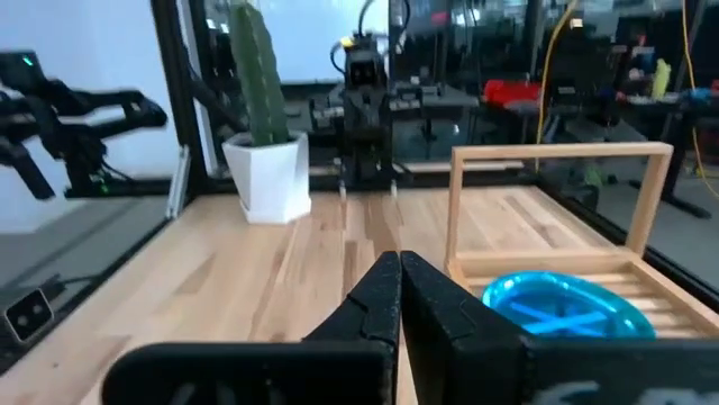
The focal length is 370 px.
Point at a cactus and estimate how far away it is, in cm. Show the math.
Pixel: (255, 61)
Edges: (239, 77), (275, 68)
Span in the image = sqrt((275 - 239)^2 + (77 - 68)^2) = 37 px
Actual span ≈ 5.8 cm
Distance = focal length * actual span / span in the image = 370 * 5.8 / 37 = 58.0 cm
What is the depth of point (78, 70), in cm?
229.6
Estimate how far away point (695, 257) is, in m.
2.121
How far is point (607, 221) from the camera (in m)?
0.596
